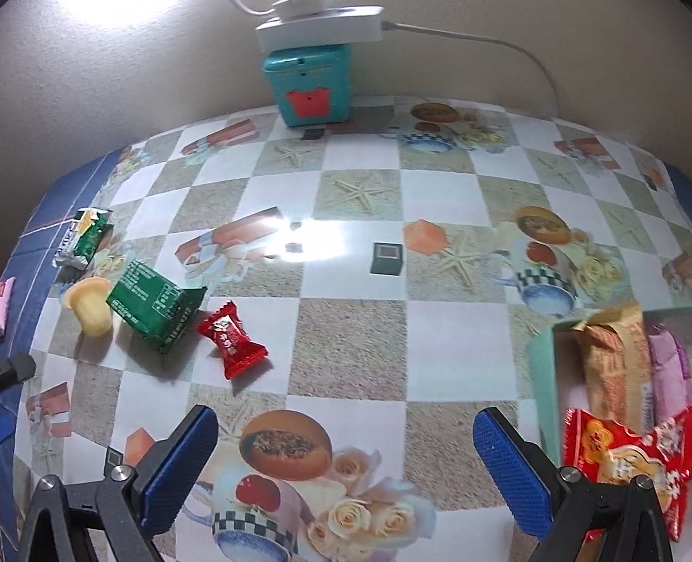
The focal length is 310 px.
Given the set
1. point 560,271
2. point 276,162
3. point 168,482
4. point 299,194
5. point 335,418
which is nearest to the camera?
point 168,482

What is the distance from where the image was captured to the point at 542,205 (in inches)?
8.64

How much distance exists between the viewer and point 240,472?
0.14 meters

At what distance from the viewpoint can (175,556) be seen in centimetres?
10.9

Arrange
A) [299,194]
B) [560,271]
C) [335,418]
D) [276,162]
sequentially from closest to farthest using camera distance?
[335,418], [560,271], [299,194], [276,162]

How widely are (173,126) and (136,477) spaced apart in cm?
44.9

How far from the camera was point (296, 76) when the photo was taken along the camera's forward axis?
24.1 cm

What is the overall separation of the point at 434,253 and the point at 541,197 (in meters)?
0.13

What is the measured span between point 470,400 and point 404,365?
4.3 cm

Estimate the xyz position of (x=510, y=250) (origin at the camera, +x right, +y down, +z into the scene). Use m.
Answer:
(0.117, -0.024, 0.198)

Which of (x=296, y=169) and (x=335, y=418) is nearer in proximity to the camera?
(x=335, y=418)

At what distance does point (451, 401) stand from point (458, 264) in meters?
0.09

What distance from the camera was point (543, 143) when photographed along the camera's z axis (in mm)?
265

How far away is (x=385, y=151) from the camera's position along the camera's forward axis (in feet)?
0.86

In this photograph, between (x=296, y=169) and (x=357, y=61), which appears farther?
(x=357, y=61)

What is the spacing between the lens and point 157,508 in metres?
0.05

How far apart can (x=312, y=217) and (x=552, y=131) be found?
30.2cm

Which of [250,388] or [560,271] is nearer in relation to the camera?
[250,388]

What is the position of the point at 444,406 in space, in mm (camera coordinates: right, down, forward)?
(54, 67, 151)

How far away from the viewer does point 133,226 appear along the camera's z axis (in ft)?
0.84

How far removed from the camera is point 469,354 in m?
0.17

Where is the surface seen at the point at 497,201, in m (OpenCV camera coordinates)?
(0.121, -0.067, 0.223)

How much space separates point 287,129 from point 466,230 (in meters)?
0.22
